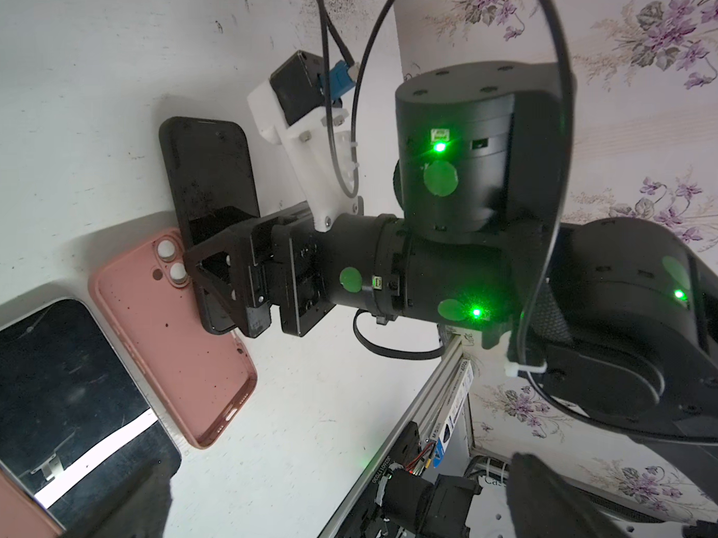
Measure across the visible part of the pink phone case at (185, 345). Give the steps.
Physical size ≈ 15.3 cm
Edge pixels: (128, 252), (231, 419)
Size in the image = √((231 - 128)² + (419 - 252)²) = 196 px
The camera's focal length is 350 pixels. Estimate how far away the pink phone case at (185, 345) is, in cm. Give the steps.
Distance = focal length · physical size / size in the image = 350 · 15.3 / 196 = 27.3 cm
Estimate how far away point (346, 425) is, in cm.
43.7
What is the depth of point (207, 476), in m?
0.292
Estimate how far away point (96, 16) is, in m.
0.219
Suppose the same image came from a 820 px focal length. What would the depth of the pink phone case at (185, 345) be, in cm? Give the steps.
Distance = focal length · physical size / size in the image = 820 · 15.3 / 196 = 64.0 cm
